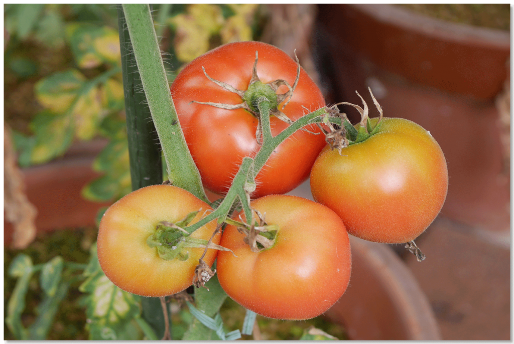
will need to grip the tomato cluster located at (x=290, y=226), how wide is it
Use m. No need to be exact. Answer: 0.16
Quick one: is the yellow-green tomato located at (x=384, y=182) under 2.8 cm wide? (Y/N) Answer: N.
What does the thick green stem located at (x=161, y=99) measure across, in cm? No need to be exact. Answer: 1
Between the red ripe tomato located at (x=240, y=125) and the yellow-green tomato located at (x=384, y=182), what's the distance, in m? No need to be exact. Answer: 0.07
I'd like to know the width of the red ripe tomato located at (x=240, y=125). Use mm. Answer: 80
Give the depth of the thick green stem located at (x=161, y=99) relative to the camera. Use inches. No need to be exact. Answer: 13
